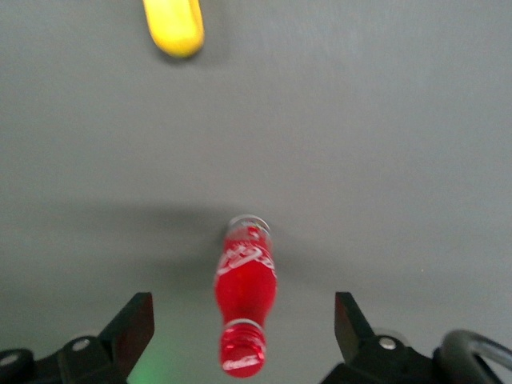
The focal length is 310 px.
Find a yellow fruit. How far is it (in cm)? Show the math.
Pixel: (174, 26)
Edge pixels: (149, 29), (204, 29)
Span in pixels = 204 - 149 = 55 px
Physical span ≈ 4.7 cm
Depth = focal length * physical span / span in pixels = 310 * 4.7 / 55 = 26.5 cm
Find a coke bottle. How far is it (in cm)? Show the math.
Pixel: (246, 292)
Edge pixels: (214, 295), (275, 299)
Span in pixels = sqrt((275 - 214)^2 + (299 - 295)^2) = 61 px
Physical span ≈ 4.2 cm
Depth = focal length * physical span / span in pixels = 310 * 4.2 / 61 = 21.3 cm
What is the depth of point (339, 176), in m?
0.336
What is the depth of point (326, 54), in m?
0.301
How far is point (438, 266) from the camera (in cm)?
37.2
